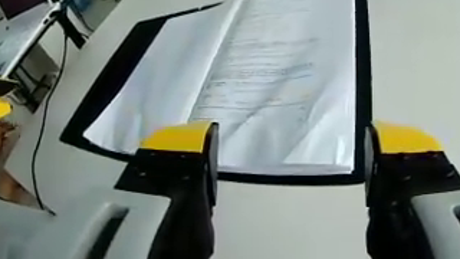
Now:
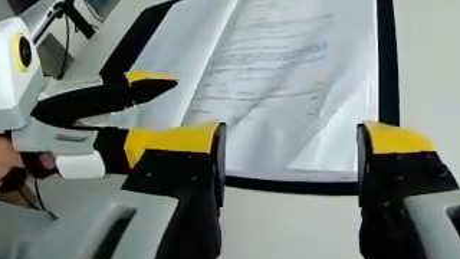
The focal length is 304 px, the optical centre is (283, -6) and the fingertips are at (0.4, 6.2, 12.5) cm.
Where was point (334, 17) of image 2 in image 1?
[318, 41]
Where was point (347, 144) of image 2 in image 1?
[333, 143]
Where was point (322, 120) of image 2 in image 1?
[310, 125]
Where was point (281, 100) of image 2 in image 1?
[274, 109]
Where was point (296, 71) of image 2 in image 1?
[287, 85]
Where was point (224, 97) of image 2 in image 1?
[224, 106]
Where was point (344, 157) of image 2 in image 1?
[331, 153]
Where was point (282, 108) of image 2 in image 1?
[276, 116]
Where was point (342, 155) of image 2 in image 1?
[329, 152]
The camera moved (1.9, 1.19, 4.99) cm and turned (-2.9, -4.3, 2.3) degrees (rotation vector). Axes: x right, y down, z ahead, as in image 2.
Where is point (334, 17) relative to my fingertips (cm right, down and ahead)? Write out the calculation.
In image 1: (318, 41)
Lens distortion: too large to triangulate
Depth ≈ 29.8 cm
Right of the camera = (x - centre x) · depth / focal length = (334 - 283) · 29.8 / 304 = 5.0 cm
Down from the camera = (y - centre y) · depth / focal length = (17 - (-6)) · 29.8 / 304 = 2.3 cm
From the fingertips = (right, down, depth) - fingertips = (5.0, 2.3, 29.8) - (0.4, 6.2, 12.5) = (4.6, -3.9, 17.3) cm
If I closed now, would that point be between the fingertips? no
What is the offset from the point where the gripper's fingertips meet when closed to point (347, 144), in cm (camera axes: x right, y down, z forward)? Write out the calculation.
In image 1: (333, 143)
Lens distortion: too large to triangulate
Depth ≈ 18.1 cm
Right of the camera ≈ 4.2 cm
Down from the camera ≈ 9.9 cm
From the fingertips = (right, down, depth) - fingertips = (4.2, 9.9, 18.1) - (0.4, 6.2, 12.5) = (3.8, 3.7, 5.6) cm
If I closed now, would that point be between the fingertips? no
